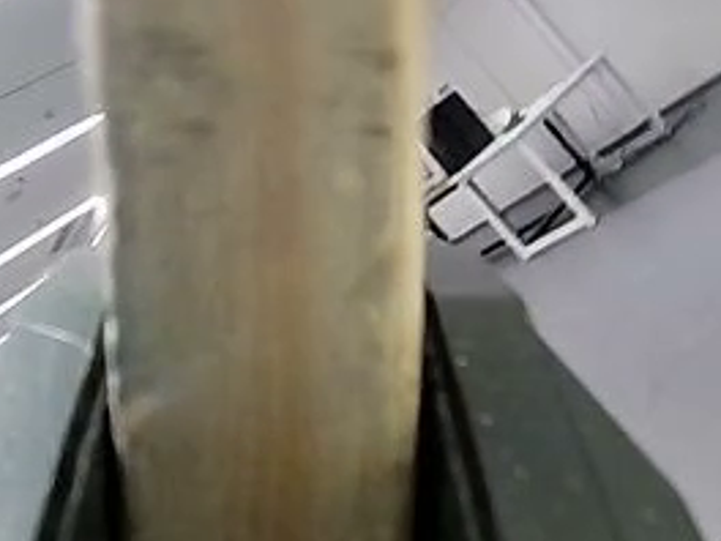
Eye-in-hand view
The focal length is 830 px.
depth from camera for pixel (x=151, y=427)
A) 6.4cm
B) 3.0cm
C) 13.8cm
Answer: A)
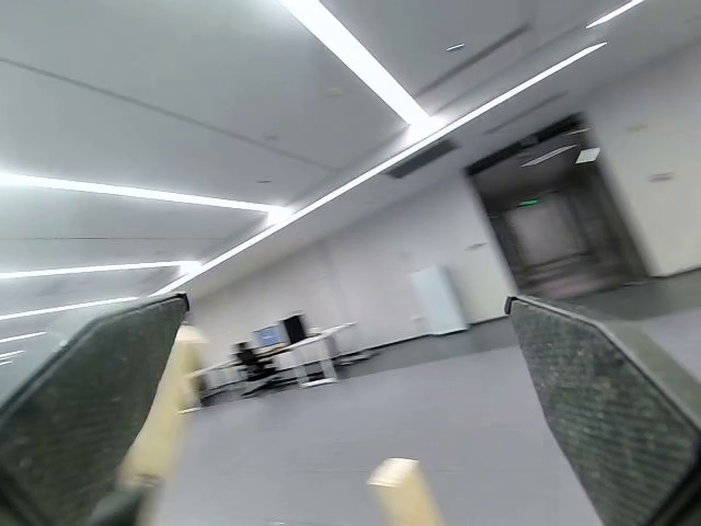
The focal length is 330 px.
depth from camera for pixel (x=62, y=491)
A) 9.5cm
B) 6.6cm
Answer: B)
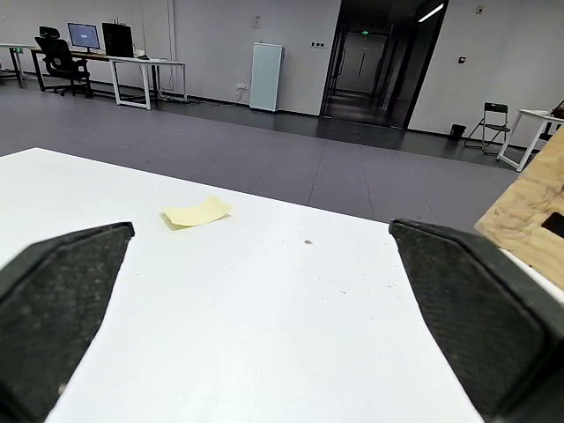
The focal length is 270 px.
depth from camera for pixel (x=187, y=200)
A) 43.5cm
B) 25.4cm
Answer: A)
